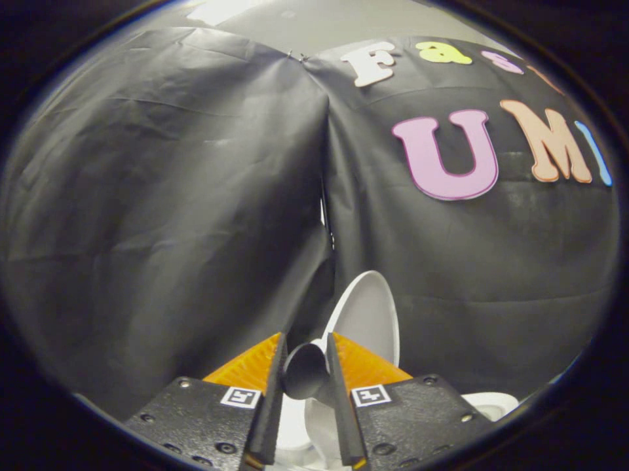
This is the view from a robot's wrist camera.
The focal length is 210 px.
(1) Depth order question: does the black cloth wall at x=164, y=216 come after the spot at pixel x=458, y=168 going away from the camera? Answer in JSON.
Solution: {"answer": false}
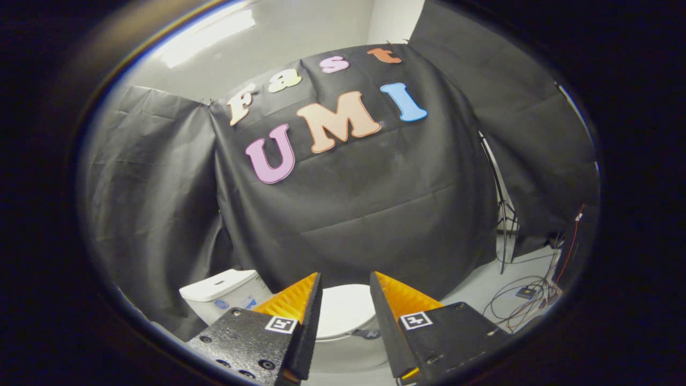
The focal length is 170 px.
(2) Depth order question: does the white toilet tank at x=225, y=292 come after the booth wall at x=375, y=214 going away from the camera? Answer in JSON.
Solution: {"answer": false}
